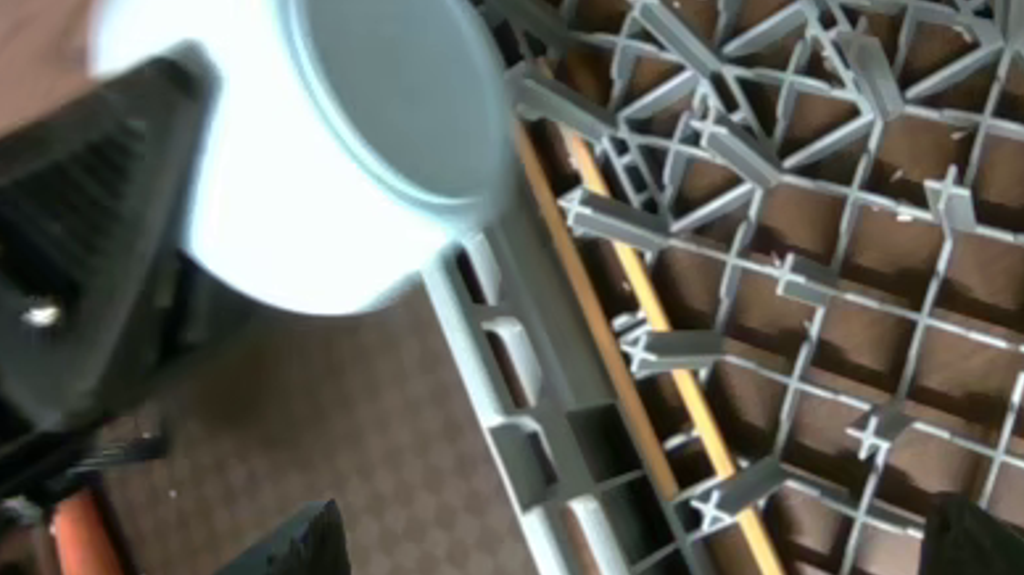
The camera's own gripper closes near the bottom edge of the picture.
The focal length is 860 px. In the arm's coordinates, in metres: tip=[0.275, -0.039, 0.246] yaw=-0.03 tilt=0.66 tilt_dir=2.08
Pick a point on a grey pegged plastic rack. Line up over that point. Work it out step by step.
Grey pegged plastic rack: at (935, 30)
Going straight down, the gripper lands at: (884, 429)
Error right in the image ≈ 0.021 m
Error up in the image ≈ 0.151 m
Image right, in the arm's axes = (cos(yaw), sin(yaw)) = (cos(-0.03), sin(-0.03)) = (1.000, -0.030)
Image up, in the arm's axes = (-sin(yaw), cos(yaw)) = (0.030, 1.000)
Move = error right × image right + error up × image up = 0.021 × (1.000, -0.030) + 0.151 × (0.030, 1.000) = (0.026, 0.150) m
New position = tip + move = (0.275, -0.039) + (0.026, 0.150) = (0.301, 0.111) m
Length of the move = √(0.026² + 0.150²) = 0.152 m
Lined up to begin with (within 0.02 m)? 0.152 ≥ 0.02, so no
